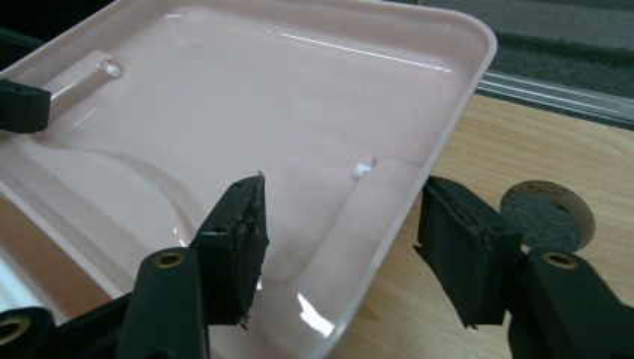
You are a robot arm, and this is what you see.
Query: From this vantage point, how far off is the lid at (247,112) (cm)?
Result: 17.6 centimeters
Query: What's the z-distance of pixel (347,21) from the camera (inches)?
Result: 6.9 inches
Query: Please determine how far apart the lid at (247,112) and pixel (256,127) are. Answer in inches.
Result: 0.5 inches
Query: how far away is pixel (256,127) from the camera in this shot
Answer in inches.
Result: 6.7 inches
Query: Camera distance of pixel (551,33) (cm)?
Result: 107.2 centimeters
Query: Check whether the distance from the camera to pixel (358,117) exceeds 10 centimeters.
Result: yep
